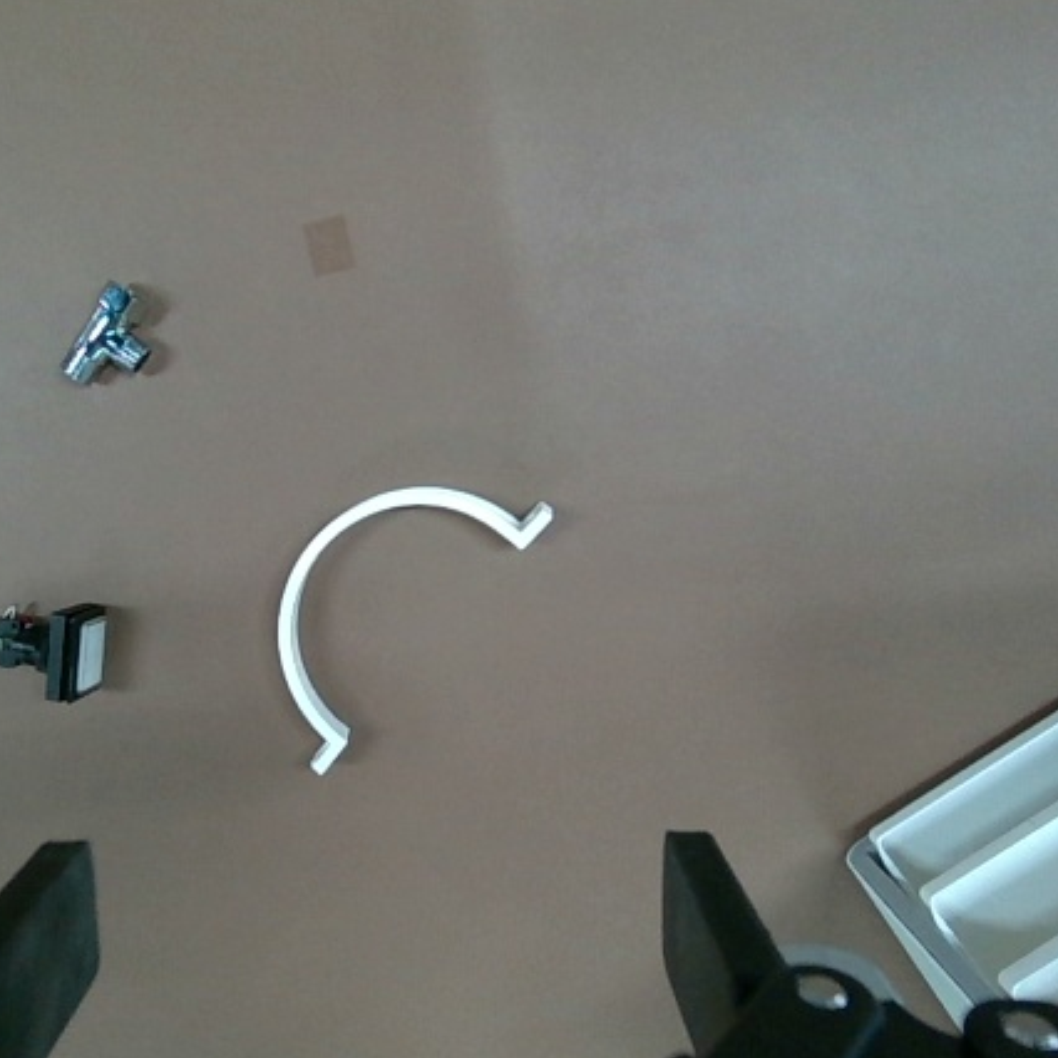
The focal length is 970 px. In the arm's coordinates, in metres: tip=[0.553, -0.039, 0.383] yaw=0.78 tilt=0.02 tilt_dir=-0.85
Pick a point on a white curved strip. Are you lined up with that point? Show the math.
White curved strip: pixel (423, 495)
Spot straight below the gripper: (428, 530)
Error right in the picture ≈ -0.002 m
Error up in the picture ≈ 0.020 m
Picture right, in the arm's axes = (cos(yaw), sin(yaw)) = (cos(0.78), sin(0.78)) = (0.711, 0.703)
Picture up, in the arm's axes = (-sin(yaw), cos(yaw)) = (-0.703, 0.711)
Move = error right · picture right + error up · picture up = -0.002 · (0.711, 0.703) + 0.020 · (-0.703, 0.711) = (-0.015, 0.013) m
Goal = tip + move = (0.553, -0.039) + (-0.015, 0.013) = (0.538, -0.026) m
Distance to move = √((-0.015)² + 0.013²) = 0.01985 m
Lined up (within 0.02 m)? 0.01985 < 0.02, so yes
